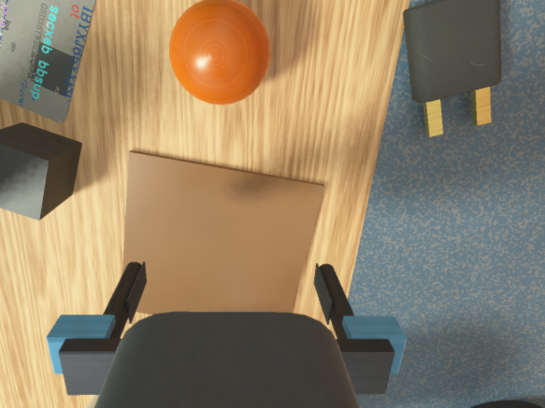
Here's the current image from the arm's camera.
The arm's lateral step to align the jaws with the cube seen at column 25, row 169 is 9 centimeters to the left.
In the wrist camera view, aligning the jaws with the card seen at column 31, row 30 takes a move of 10 centimeters to the left and 10 centimeters up.
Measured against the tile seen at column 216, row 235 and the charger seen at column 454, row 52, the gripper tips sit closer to the tile.
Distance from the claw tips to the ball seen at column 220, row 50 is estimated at 9 centimeters.
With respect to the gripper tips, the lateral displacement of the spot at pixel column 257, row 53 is 1 centimeter to the right.
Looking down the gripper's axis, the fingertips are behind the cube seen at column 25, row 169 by 3 centimeters.
